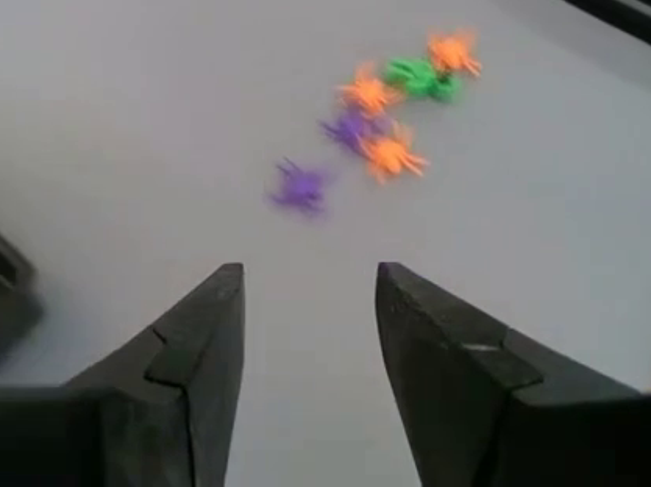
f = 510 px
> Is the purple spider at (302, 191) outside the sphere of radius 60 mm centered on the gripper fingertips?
yes
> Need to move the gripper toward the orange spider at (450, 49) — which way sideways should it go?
right
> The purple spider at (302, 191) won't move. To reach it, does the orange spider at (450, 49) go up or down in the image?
down
